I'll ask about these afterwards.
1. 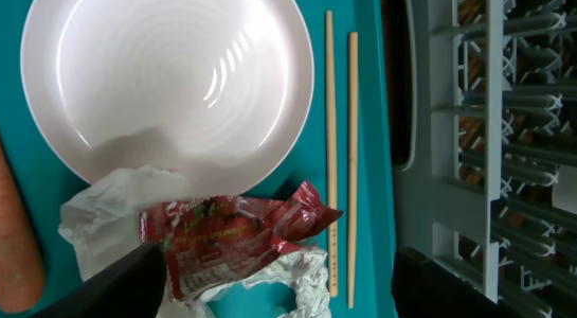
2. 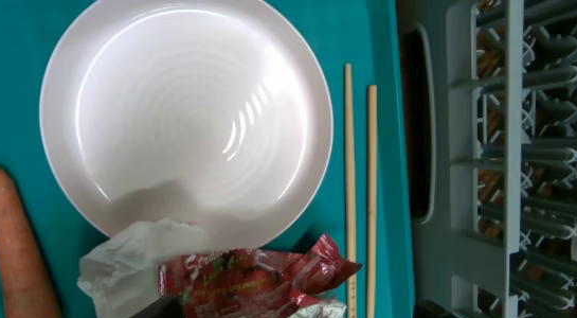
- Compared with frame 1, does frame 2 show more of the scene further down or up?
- Up
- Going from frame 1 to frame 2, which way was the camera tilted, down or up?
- Up
